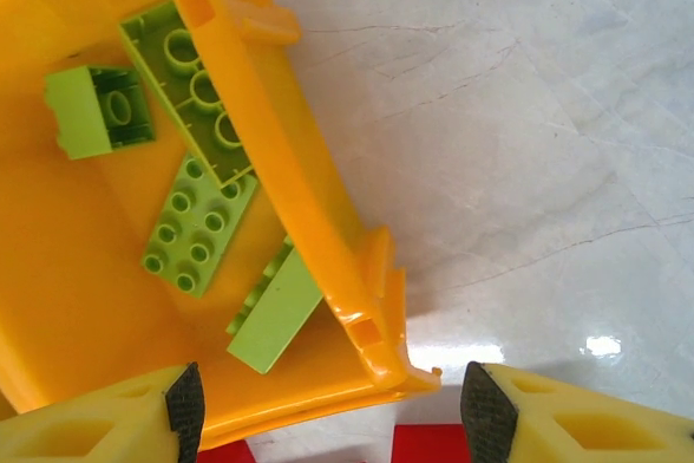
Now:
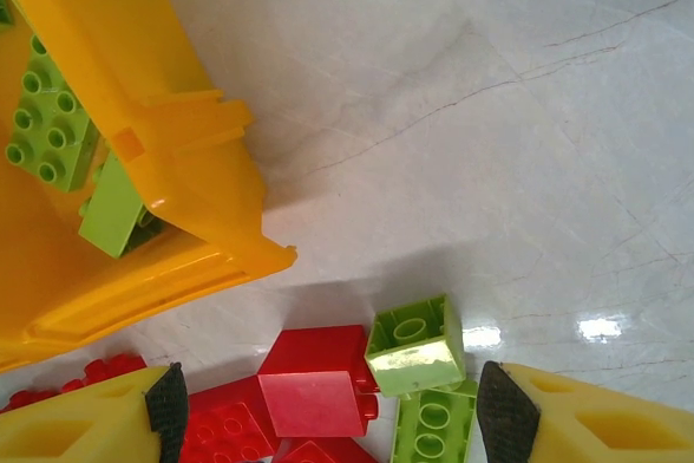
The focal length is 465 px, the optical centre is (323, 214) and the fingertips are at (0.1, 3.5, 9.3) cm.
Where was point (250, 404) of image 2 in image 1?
out of view
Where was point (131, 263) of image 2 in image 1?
[278, 384]
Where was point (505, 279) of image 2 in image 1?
[622, 392]
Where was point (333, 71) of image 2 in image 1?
[476, 204]
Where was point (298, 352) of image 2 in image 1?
[418, 452]
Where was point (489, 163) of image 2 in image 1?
[618, 294]
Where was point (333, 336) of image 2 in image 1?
[450, 434]
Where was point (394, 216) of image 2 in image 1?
[520, 333]
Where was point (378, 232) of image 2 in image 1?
[503, 345]
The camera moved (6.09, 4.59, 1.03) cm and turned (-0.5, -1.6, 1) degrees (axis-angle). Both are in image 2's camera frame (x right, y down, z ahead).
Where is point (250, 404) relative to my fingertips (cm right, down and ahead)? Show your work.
Same point in image 1: out of view, so can't triangulate
Depth ≈ 20.9 cm
Right of the camera = (x − centre x) × depth ÷ focal length = (250 − 323) × 20.9 ÷ 465 = -3.3 cm
Down from the camera = (y − centre y) × depth ÷ focal length = (404 − 214) × 20.9 ÷ 465 = 8.5 cm
Offset = (right, down, depth) − fingertips = (-3.3, 8.5, 20.9) − (0.1, 3.5, 9.3) = (-3.4, 5.0, 11.6) cm
Between the fingers? no
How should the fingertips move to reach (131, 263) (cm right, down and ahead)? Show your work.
Same point in image 1: (278, 384)
Lens distortion: small
Corrected for the turn = (278, 384) rotated by (0.5, 1.6, -1) degrees = (294, 380)
Shift in x = 294 − 131 = 163 px
Pixels from centre = 294 − 323 = -29 px
Depth = (focal length × move right − pixels from centre × move ahead) ÷ shift = (465 × 6.09 − (-29) × 1.03) ÷ 163 = (2831.85 − (-29.87)) ÷ 163 = 2861.72 ÷ 163 = 17.6 cm
Right of the camera = (x − centre x) × depth ÷ focal length = (131 − 323) × 17.6 ÷ 465 = -7.3 cm
Down from the camera = (y − centre y) × depth ÷ focal length = (263 − 214) × 17.6 ÷ 465 = 1.9 cm
Offset = (right, down, depth) − fingertips = (-7.3, 1.9, 17.6) − (0.1, 3.5, 9.3) = (-7.4, -1.6, 8.3) cm
Between the fingers? no
